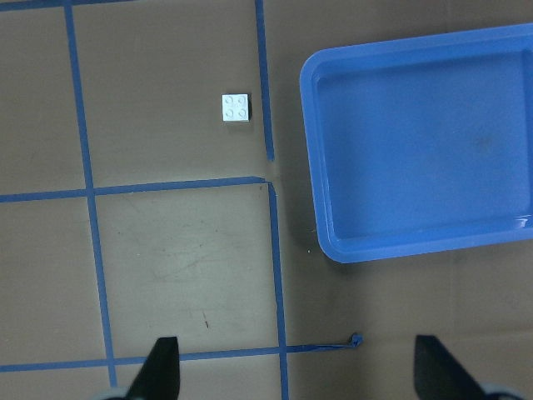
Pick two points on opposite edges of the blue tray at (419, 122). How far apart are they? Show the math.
Actual size ≈ 26.4 cm
Opposite edges: (414, 38), (439, 250)
Size in pixels = √((439 - 414)² + (250 - 38)²) = 213 px
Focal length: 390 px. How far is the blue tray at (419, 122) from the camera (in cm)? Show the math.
Distance = focal length · actual size / size in pixels = 390 · 26.4 / 213 = 48.3 cm
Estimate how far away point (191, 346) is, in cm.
54.0
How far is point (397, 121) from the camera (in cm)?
50.5
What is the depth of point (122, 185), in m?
0.513
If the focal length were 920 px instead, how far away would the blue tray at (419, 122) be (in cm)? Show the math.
Distance = focal length · actual size / size in pixels = 920 · 26.4 / 213 = 114.0 cm
